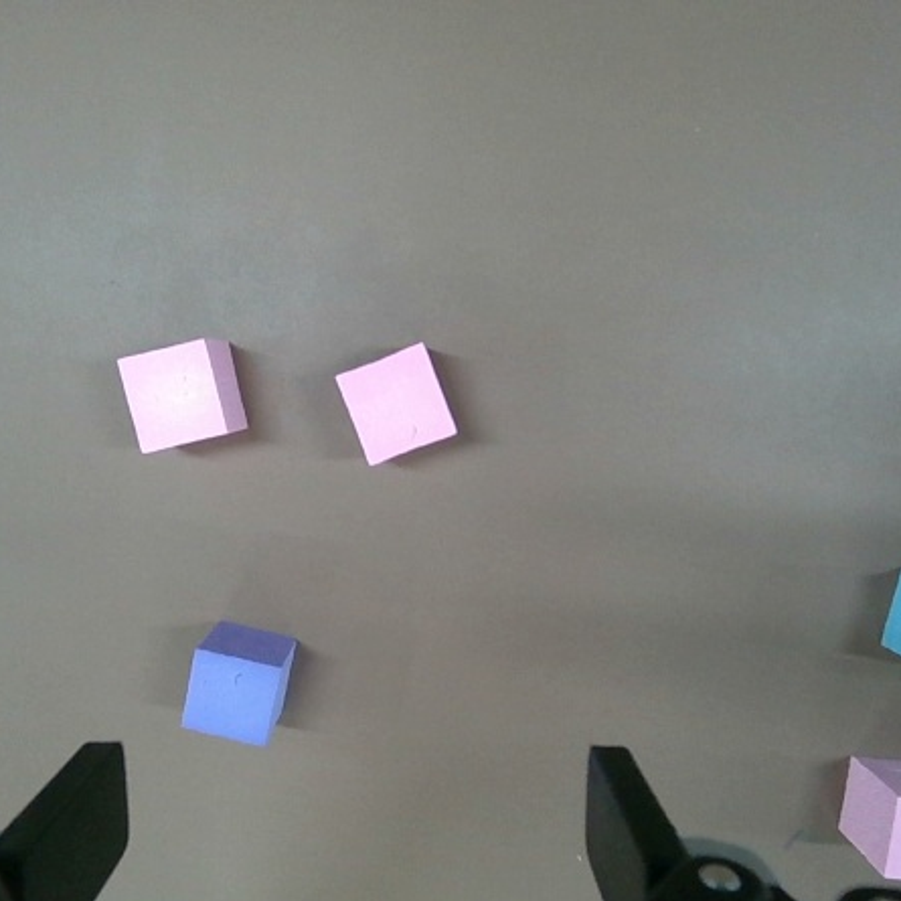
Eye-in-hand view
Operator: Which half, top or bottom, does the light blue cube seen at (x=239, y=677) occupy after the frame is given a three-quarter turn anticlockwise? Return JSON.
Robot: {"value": "top"}
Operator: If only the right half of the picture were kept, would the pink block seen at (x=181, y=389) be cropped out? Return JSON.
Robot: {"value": "yes"}
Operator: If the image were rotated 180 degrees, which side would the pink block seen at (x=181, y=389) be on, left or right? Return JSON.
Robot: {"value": "right"}
